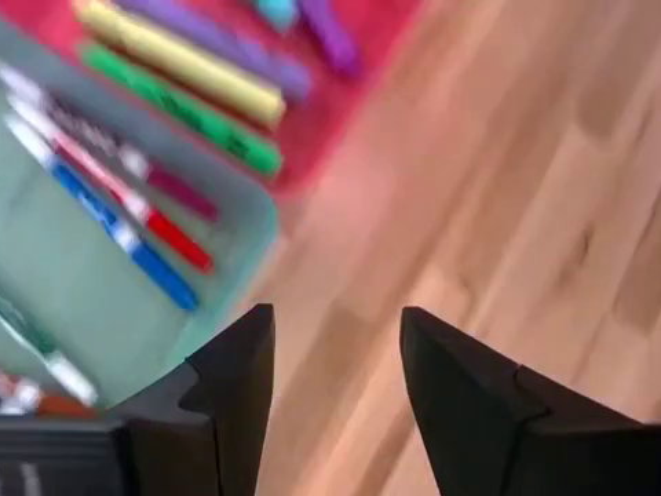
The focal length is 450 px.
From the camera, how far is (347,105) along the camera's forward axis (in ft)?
0.903

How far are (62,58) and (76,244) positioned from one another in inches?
3.75

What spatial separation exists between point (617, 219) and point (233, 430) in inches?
13.47

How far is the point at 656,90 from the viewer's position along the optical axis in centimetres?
33.6

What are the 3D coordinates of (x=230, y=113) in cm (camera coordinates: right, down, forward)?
(-5.8, -7.8, 25.5)

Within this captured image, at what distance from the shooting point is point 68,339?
230 millimetres

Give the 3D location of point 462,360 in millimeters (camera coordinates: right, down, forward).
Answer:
(23, 19, 79)

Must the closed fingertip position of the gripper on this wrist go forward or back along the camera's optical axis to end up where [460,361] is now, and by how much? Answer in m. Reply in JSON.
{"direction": "back", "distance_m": 0.032}

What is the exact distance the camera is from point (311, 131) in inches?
10.56

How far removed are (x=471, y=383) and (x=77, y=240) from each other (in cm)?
22.7

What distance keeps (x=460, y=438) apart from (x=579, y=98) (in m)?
0.315

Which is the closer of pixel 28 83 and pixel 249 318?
pixel 249 318

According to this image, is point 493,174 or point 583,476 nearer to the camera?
point 583,476

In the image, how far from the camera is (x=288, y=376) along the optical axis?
262 millimetres

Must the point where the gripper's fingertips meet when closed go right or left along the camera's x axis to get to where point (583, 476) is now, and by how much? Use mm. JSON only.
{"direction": "right", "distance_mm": 24}

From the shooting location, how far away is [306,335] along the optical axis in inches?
10.45

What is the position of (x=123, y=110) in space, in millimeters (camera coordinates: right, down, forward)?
(-95, -63, 199)

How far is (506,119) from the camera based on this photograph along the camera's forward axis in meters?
0.303

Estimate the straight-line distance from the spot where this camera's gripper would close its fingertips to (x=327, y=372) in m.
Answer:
0.168

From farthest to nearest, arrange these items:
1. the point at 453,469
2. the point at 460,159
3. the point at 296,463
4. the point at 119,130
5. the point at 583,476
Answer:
the point at 460,159 > the point at 296,463 > the point at 119,130 > the point at 453,469 > the point at 583,476

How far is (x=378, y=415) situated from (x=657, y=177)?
0.265 metres

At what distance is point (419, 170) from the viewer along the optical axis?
0.939 ft

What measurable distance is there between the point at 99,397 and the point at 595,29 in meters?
0.401

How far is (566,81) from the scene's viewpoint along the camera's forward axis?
1.038 ft

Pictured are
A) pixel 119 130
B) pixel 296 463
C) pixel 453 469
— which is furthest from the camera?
pixel 296 463

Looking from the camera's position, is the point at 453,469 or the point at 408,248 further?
the point at 408,248

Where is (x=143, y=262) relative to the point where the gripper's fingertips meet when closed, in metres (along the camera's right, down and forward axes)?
(-0.104, -0.012, 0.125)
